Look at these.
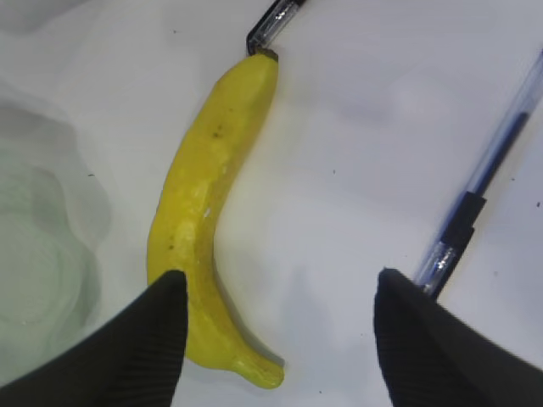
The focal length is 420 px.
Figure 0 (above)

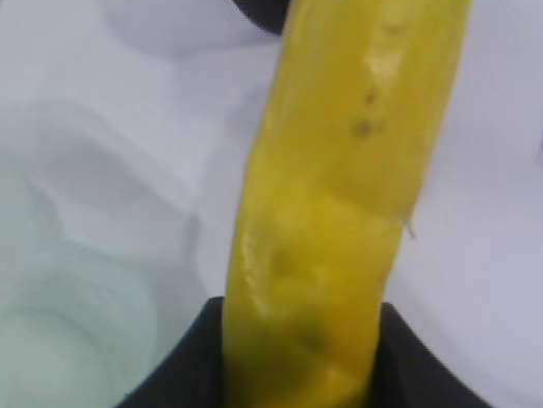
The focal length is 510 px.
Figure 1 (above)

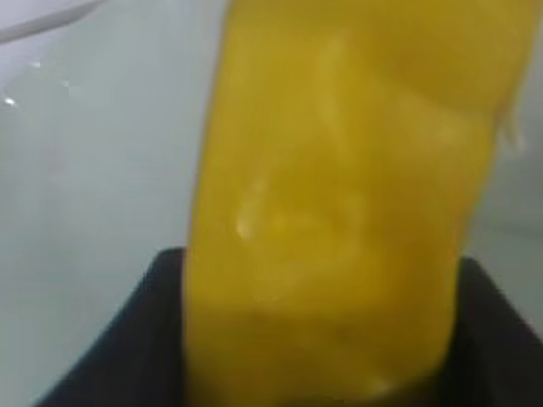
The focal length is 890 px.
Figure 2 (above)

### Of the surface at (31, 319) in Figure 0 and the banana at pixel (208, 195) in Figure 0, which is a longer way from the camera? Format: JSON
{"answer": "surface at (31, 319) in Figure 0"}

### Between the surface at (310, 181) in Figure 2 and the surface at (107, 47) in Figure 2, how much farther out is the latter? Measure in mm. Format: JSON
{"answer_mm": 101}

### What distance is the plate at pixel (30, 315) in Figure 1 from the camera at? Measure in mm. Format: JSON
{"answer_mm": 252}

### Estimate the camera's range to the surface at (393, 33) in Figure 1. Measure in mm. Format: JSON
{"answer_mm": 93}

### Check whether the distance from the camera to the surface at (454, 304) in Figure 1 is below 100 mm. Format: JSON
{"answer": false}

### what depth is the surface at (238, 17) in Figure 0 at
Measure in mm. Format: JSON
{"answer_mm": 257}

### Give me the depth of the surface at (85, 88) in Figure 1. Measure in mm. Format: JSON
{"answer_mm": 257}

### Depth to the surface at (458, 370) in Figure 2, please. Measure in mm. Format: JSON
{"answer_mm": 93}

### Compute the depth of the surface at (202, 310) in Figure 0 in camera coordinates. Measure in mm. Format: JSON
{"answer_mm": 245}

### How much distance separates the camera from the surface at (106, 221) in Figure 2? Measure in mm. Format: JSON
{"answer_mm": 206}

